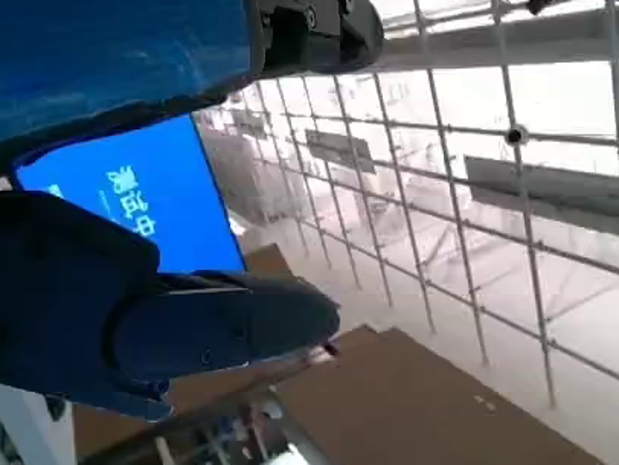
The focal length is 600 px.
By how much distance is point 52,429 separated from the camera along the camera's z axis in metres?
1.01

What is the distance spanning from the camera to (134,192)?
1.13m

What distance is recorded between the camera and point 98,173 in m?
1.09

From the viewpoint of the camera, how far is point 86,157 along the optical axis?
1.08m

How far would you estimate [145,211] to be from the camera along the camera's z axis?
1144 mm
